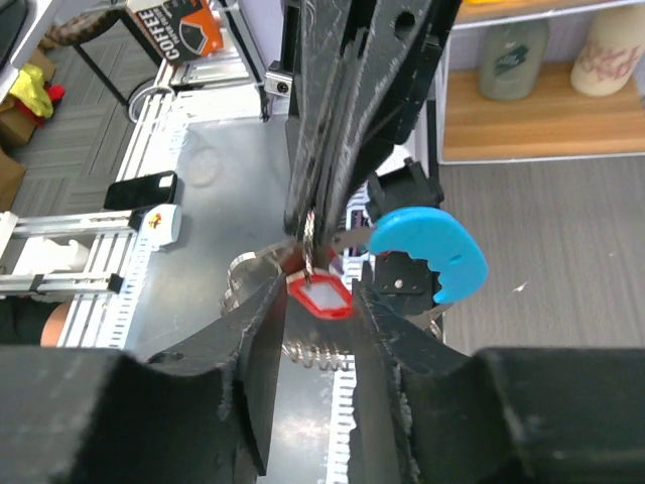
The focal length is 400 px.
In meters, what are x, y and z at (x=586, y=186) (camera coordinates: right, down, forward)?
(0.375, -0.080, 0.560)

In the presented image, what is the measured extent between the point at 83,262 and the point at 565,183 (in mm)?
799

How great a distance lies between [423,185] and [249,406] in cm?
42.0

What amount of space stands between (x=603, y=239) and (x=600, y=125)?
185mm

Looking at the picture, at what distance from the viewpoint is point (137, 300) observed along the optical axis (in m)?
0.637

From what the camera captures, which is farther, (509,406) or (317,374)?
(317,374)

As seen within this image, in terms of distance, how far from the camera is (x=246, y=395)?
0.230 feet

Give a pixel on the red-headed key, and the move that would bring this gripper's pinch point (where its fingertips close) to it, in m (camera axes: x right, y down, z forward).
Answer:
[323, 295], offset (0.002, 0.004, 0.008)

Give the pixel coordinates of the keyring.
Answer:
(314, 354)

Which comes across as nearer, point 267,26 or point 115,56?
point 267,26

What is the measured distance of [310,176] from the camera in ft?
0.460

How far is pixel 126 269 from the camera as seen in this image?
66.8 centimetres

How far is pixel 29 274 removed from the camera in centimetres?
67.5

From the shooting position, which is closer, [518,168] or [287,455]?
[287,455]

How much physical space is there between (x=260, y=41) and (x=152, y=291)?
454 millimetres

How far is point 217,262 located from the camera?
2.083 feet

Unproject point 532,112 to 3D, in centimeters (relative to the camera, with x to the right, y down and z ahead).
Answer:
(33.0, -20.4, 61.8)

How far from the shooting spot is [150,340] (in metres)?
0.603

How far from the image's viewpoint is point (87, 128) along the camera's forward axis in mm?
2104
